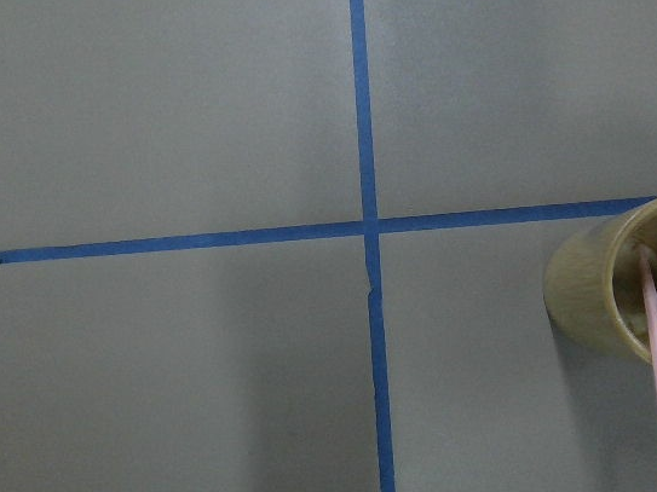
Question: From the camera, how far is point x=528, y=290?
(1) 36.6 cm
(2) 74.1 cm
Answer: 1

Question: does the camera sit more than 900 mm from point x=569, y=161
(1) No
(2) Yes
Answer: 1

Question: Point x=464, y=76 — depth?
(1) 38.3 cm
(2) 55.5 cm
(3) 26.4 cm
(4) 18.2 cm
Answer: 1

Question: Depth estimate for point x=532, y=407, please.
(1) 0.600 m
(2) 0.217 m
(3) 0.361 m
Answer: 3

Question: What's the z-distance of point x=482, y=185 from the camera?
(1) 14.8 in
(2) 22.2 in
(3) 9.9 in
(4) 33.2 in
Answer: 1

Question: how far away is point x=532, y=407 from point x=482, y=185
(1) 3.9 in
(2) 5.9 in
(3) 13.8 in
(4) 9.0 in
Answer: 2

